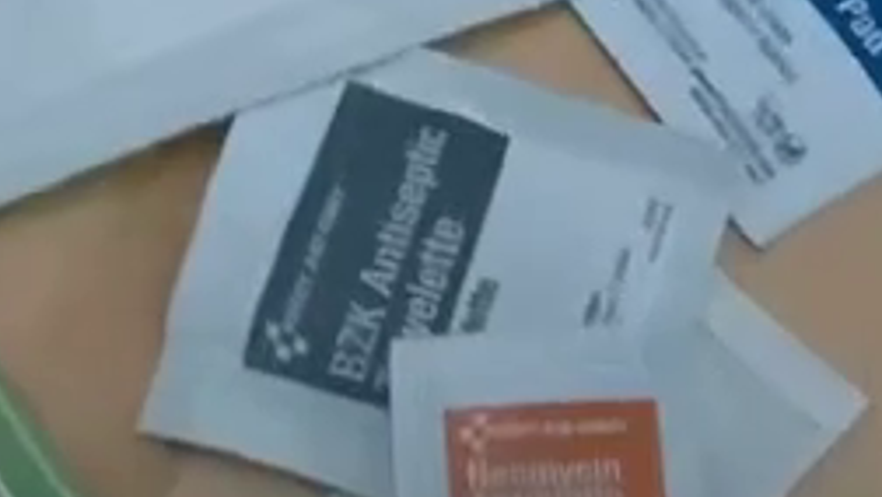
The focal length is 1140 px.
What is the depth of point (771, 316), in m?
0.129
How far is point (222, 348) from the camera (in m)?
0.122
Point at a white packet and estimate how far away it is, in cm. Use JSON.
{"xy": [124, 19], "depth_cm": 13.2}
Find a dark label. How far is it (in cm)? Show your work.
Pixel: (383, 232)
Edges: (293, 222), (463, 278)
Size in the image = √((463 − 293)² + (278 − 222)²) = 179 px
True size ≈ 2.0 cm
Distance = focal length × true size / size in the image = 1140 × 2.0 / 179 = 12.7 cm
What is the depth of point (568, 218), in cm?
12.7
